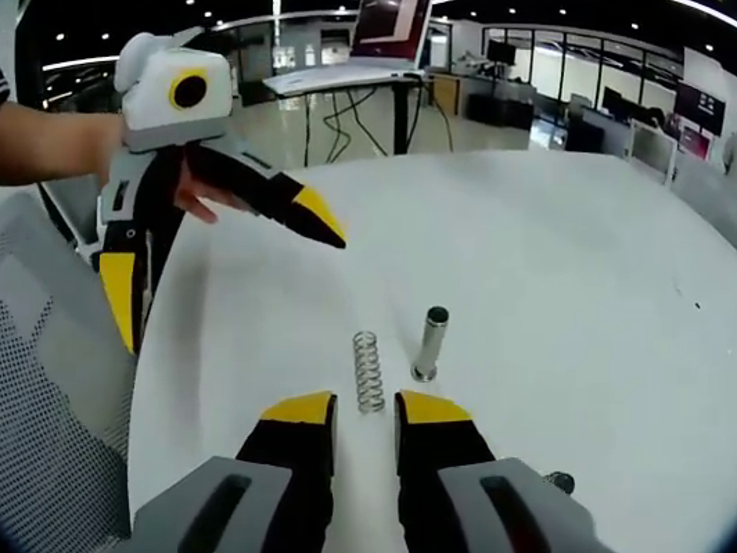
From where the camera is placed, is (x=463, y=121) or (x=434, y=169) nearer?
(x=434, y=169)

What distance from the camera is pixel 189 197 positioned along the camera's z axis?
0.707ft

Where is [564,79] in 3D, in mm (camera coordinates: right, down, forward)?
(3234, -3126, 3133)

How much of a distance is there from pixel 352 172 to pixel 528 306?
0.326 meters

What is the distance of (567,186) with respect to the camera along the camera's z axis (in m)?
0.428

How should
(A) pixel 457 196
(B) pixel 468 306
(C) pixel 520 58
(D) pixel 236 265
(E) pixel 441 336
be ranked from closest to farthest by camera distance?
(E) pixel 441 336
(B) pixel 468 306
(D) pixel 236 265
(A) pixel 457 196
(C) pixel 520 58

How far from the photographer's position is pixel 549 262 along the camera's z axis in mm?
263

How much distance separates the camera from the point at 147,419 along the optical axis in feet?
0.465

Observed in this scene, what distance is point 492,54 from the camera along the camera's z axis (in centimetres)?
322.9

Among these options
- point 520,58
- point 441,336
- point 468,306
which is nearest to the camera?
point 441,336

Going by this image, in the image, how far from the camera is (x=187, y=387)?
166 mm

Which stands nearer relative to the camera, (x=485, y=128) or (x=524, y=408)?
(x=524, y=408)

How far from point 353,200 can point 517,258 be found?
208 millimetres

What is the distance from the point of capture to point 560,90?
3273 mm

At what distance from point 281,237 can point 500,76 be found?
516.6 cm

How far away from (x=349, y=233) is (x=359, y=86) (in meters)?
0.302

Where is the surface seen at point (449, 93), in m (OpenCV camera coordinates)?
(1.325, -2.890, 3.893)

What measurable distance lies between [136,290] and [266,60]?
17.286 feet

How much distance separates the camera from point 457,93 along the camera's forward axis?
12.544ft

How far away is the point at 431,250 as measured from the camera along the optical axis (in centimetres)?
28.1

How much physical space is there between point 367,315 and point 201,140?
180 millimetres

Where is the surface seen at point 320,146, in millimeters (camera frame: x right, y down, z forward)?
(-440, -1222, 2539)

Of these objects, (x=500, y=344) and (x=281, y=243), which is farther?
(x=281, y=243)
